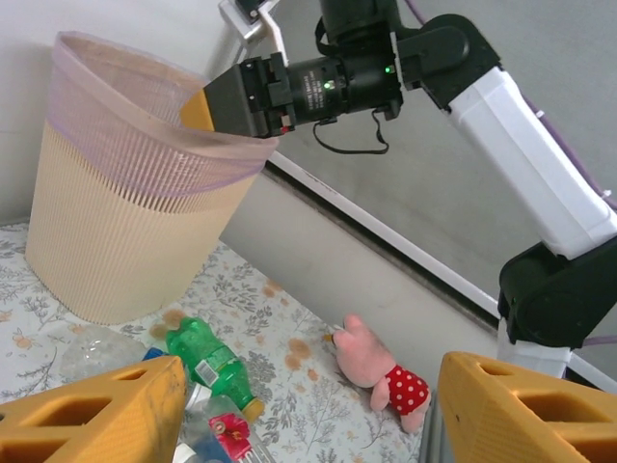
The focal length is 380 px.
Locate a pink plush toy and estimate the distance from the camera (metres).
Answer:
(381,370), 0.632 metres

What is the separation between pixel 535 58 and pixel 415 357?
64.1 cm

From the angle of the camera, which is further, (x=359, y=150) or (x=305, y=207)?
(x=305, y=207)

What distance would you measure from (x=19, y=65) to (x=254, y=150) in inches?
13.34

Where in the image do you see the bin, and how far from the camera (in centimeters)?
(117, 242), 42.8 centimeters

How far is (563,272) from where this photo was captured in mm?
329

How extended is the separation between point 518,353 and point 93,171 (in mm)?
466

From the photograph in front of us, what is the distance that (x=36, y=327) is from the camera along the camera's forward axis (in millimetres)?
454

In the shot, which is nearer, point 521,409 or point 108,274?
point 521,409

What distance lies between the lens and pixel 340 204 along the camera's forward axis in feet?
2.718

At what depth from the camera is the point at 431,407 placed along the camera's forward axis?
2.391 feet

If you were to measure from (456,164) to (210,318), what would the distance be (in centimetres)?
53.5

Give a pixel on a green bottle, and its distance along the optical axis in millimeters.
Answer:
(204, 360), 475 millimeters

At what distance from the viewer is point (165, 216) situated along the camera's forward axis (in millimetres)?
434

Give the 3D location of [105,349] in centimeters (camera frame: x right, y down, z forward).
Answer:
(-25.1, 14.9, 47.5)

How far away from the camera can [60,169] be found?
0.422m

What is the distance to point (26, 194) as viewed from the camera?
2.034 ft

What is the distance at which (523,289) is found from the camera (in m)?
0.355

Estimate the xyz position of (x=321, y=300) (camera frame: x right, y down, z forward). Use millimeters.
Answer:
(42, 168, 927)

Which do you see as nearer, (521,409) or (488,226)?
(521,409)
